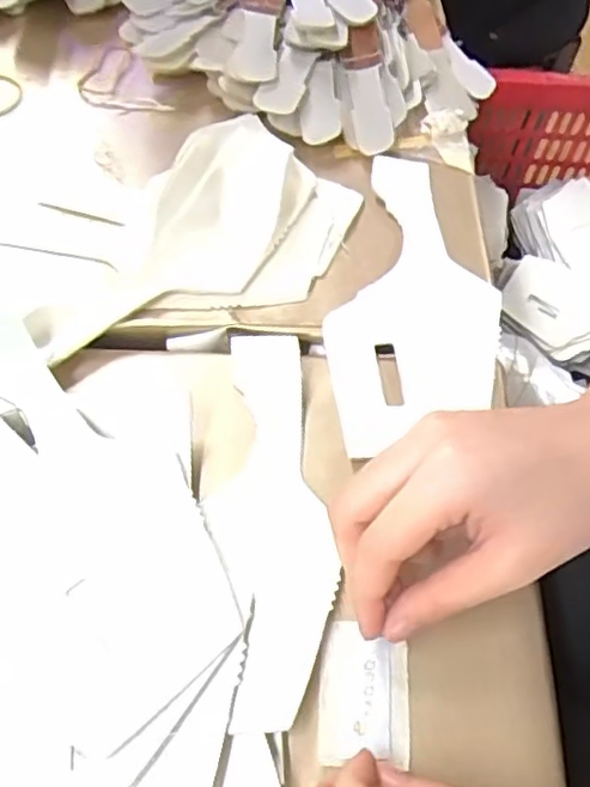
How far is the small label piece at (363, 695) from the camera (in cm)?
29.4
